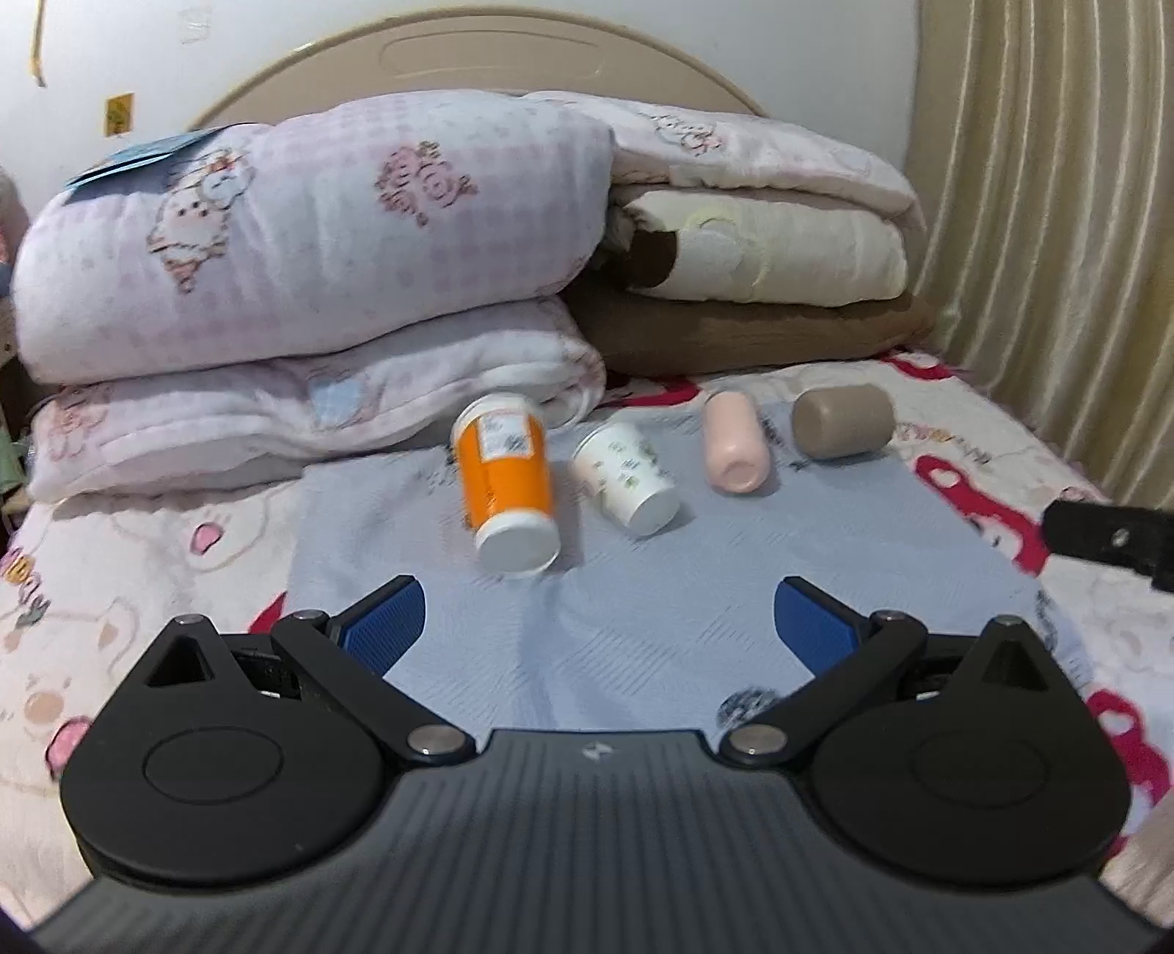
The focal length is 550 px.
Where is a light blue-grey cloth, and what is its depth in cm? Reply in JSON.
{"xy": [588, 646], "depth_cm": 35.8}
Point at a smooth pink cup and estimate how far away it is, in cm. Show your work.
Location: (734, 440)
Edges: (703, 445), (766, 440)
Size in the image = √((766 - 703)² + (445 - 440)²) = 63 px
Physical size ≈ 6.1 cm
Depth = focal length × physical size / size in the image = 550 × 6.1 / 63 = 53.3 cm
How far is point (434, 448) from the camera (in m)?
0.533
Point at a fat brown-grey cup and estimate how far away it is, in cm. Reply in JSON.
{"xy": [844, 421], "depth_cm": 52.6}
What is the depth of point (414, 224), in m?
0.416
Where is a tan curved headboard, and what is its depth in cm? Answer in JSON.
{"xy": [486, 51], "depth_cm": 76.8}
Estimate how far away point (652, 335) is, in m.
0.688
